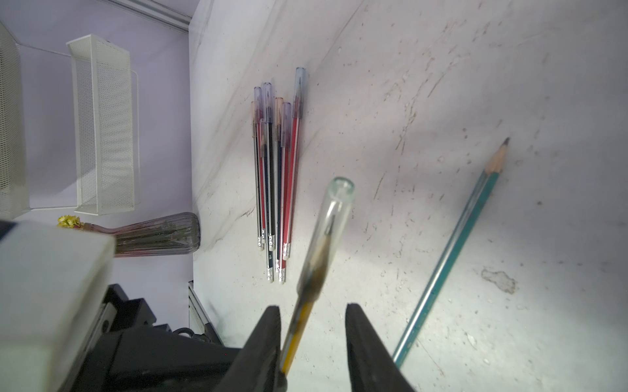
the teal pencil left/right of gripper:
right
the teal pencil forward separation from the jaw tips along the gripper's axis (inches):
1.7
